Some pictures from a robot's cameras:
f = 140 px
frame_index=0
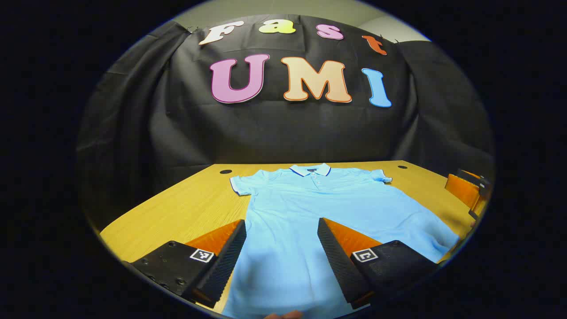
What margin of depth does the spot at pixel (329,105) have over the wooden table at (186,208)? 31.3 cm
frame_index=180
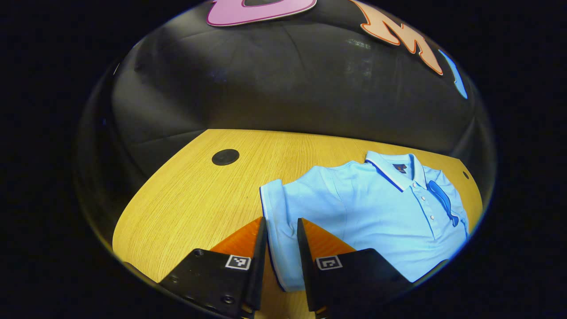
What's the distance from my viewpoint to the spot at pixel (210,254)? 6.0 cm
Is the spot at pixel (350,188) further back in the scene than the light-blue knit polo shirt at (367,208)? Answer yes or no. yes
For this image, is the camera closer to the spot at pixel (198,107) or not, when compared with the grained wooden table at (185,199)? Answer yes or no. no
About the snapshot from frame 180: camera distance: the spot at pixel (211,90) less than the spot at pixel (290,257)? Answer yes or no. no
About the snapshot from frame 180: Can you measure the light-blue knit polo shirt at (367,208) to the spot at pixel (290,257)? 12.5 cm
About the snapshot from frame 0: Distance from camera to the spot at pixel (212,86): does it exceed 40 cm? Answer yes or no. yes
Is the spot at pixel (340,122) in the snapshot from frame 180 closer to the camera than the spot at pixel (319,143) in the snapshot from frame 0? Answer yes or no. yes
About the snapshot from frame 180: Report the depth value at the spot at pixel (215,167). 23.7 cm
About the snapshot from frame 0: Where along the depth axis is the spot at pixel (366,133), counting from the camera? 61.5 cm
